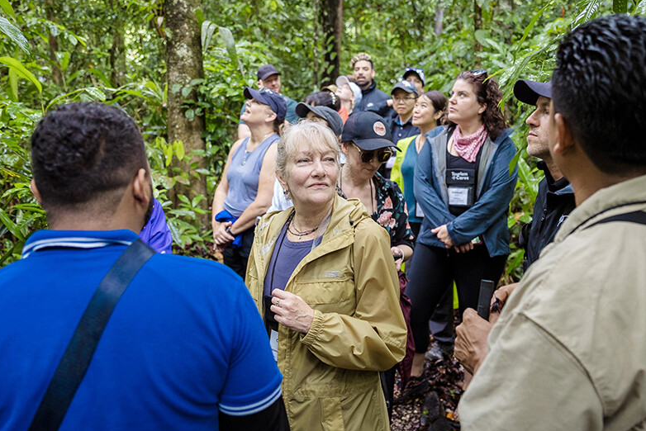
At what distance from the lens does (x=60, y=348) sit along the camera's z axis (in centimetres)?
111

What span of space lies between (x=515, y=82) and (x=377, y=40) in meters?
10.7

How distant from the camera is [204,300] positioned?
48.4 inches

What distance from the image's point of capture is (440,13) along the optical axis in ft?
38.2

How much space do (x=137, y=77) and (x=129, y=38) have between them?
79.5 inches

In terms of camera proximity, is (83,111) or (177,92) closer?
(83,111)

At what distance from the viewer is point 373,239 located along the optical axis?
6.97ft

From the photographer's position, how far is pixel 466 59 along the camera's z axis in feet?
18.8

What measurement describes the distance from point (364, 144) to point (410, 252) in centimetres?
75

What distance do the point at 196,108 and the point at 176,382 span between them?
489 centimetres

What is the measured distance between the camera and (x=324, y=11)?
868 cm

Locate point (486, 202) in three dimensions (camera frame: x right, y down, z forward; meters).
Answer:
(1.11, -0.09, 3.74)

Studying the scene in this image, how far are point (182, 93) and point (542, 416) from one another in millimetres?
5240

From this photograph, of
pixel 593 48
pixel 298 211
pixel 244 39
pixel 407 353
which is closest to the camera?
pixel 593 48

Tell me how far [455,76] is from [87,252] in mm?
5064

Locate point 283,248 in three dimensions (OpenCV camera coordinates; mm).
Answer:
(-168, 139, 2347)

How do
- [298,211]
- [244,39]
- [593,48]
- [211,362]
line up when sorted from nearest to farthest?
[593,48], [211,362], [298,211], [244,39]

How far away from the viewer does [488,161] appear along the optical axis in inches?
151

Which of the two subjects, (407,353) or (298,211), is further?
(407,353)

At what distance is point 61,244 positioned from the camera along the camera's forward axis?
3.84 feet

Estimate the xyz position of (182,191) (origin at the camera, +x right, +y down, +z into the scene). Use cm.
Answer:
(-149, -26, 579)

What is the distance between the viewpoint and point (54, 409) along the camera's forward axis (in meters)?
1.11

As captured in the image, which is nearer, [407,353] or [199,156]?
[407,353]
